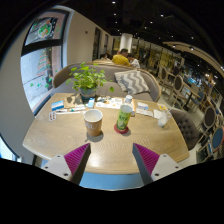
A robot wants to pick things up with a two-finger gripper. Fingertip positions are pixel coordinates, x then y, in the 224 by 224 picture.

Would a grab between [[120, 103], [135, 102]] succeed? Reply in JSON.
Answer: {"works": true}

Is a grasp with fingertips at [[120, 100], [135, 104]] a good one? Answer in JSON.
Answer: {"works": true}

